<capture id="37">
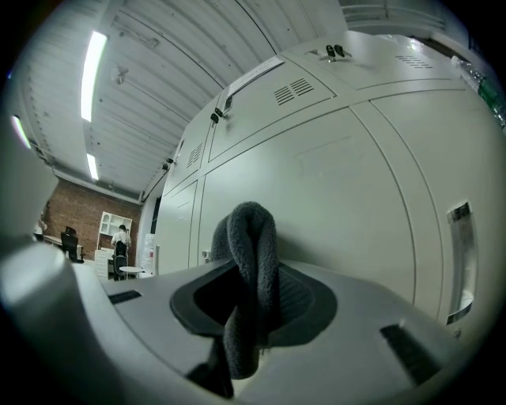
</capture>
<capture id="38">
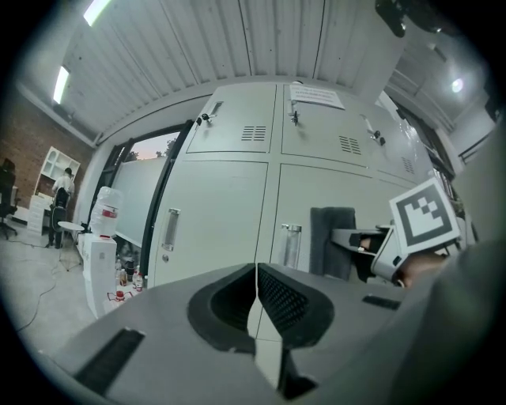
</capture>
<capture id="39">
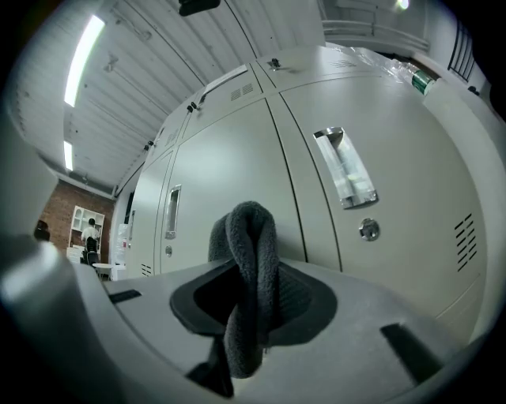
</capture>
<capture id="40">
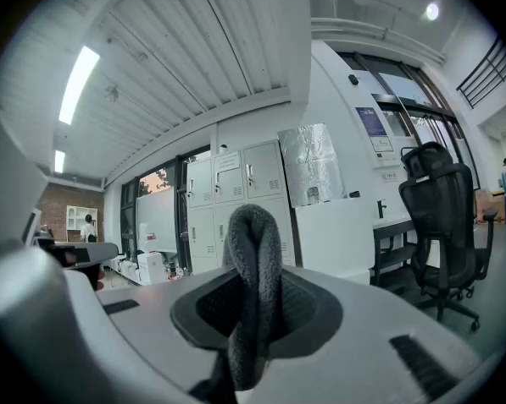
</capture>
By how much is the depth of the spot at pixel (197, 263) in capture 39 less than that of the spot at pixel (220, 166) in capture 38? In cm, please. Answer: 15.1 cm
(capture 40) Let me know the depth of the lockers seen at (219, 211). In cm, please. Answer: About 103.0 cm
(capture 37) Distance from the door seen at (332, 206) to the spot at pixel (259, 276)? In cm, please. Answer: About 8.5 cm
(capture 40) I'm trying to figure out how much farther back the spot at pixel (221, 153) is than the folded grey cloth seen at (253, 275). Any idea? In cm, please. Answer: About 101.3 cm
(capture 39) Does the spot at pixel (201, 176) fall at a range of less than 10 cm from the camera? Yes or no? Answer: No
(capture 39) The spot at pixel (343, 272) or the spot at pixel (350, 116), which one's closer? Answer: The spot at pixel (343, 272)
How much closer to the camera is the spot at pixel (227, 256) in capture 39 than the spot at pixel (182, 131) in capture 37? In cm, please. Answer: 151.6 cm
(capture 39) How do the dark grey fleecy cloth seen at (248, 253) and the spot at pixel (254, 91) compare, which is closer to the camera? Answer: The dark grey fleecy cloth seen at (248, 253)
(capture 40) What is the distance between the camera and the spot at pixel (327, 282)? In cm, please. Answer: About 6.4 cm
